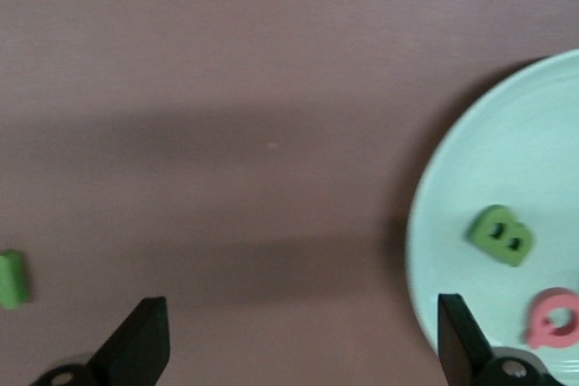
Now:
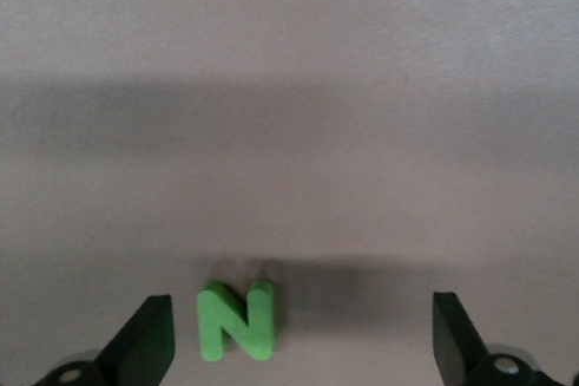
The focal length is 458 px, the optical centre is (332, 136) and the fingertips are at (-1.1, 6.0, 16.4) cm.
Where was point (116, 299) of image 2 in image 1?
out of view
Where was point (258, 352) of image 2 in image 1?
[8, 302]
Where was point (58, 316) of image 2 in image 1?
out of view
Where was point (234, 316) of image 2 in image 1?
out of view
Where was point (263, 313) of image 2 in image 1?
[6, 272]
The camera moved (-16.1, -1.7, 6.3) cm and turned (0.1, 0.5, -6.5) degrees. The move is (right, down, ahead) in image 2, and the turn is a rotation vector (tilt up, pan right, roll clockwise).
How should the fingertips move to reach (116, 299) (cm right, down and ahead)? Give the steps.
Match in image 1: out of view, so can't triangulate
Depth ≈ 19.2 cm
Right of the camera ≈ -9.2 cm
Down from the camera ≈ 6.9 cm
Offset = (right, down, depth) - fingertips = (-9.2, 6.9, 19.2) - (-1.1, 6.0, 16.4) = (-8.1, 0.9, 2.8) cm
Between the fingers? no
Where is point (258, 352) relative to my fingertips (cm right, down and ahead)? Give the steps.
Match in image 1: (8, 302)
Lens distortion: small
With the camera's turn undone = (8, 302) rotated by (-0.1, -0.5, 6.5) degrees = (-15, 266)
Shift in x = -15 - 258 = -273 px
Pixels from centre = -15 - 332 = -347 px
Depth = (focal length * move right - pixels from centre * move ahead) / shift = (458 * (-16.1) - (-347) * 6.3) / (-273) = (-7373.8 - (-2186.1)) / (-273) = -5187.7 / (-273) = 19.0 cm
Right of the camera = (x - centre x) * depth / focal length = (258 - 332) * 19.0 / 458 = -3.1 cm
Down from the camera = (y - centre y) * depth / focal length = (352 - 136) * 19.0 / 458 = 9.0 cm
Offset = (right, down, depth) - fingertips = (-3.1, 9.0, 19.0) - (-1.1, 6.0, 16.4) = (-2.0, 3.0, 2.6) cm
Between the fingers? no
